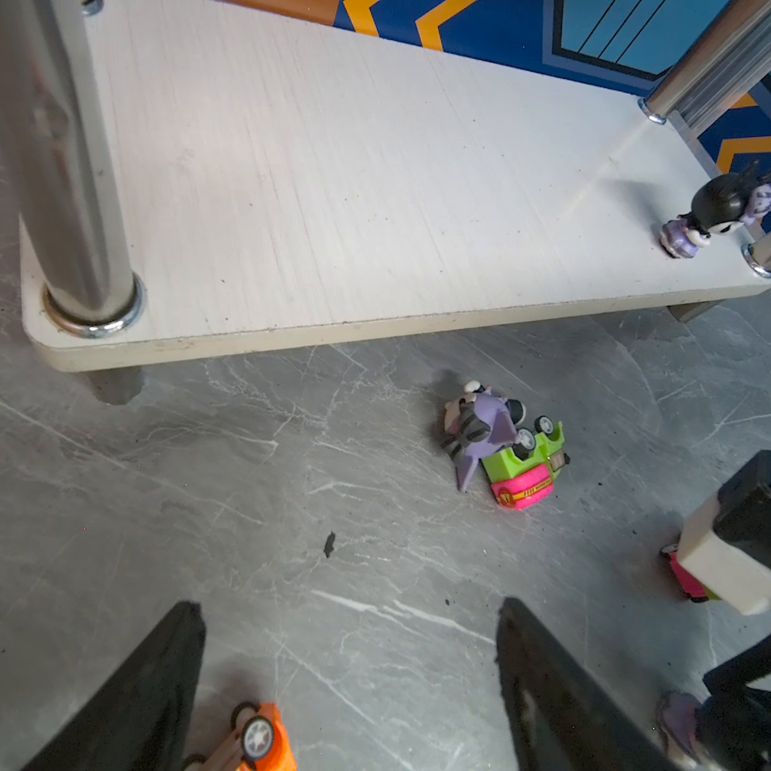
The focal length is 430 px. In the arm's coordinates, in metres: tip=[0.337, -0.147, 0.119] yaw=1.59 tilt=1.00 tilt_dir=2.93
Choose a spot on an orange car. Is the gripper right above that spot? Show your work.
Orange car: at (257, 737)
Going straight down, the gripper lands at: (259, 628)
Offset right in the image ≈ -0.003 m
Offset up in the image ≈ -0.030 m
Image right, in the arm's axes = (cos(yaw), sin(yaw)) = (cos(1.59), sin(1.59)) = (-0.019, 1.000)
Image up, in the arm's axes = (-sin(yaw), cos(yaw)) = (-1.000, -0.019)
Move = offset right * image right + offset up * image up = -0.003 * (-0.019, 1.000) + (-0.030) * (-1.000, -0.019) = (0.030, -0.002) m
Goal = tip + move = (0.337, -0.147) + (0.030, -0.002) = (0.367, -0.149) m
Distance to move = sqrt(0.030^2 + (-0.002)^2) = 0.030 m
Lined up (within 0.02 m)? 0.030 >= 0.02, so no
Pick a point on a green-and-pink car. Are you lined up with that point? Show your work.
Green-and-pink car: at (527, 467)
Going straight down, the gripper lands at: (259, 628)
Offset right in the image ≈ 0.135 m
Offset up in the image ≈ 0.070 m
Image right, in the arm's axes = (cos(yaw), sin(yaw)) = (cos(1.59), sin(1.59)) = (-0.019, 1.000)
Image up, in the arm's axes = (-sin(yaw), cos(yaw)) = (-1.000, -0.019)
Move = offset right * image right + offset up * image up = 0.135 * (-0.019, 1.000) + 0.070 * (-1.000, -0.019) = (-0.073, 0.134) m
Goal = tip + move = (0.337, -0.147) + (-0.073, 0.134) = (0.264, -0.013) m
Distance to move = sqrt((-0.073)^2 + 0.134^2) = 0.153 m
Lined up (within 0.02 m)? 0.153 >= 0.02, so no
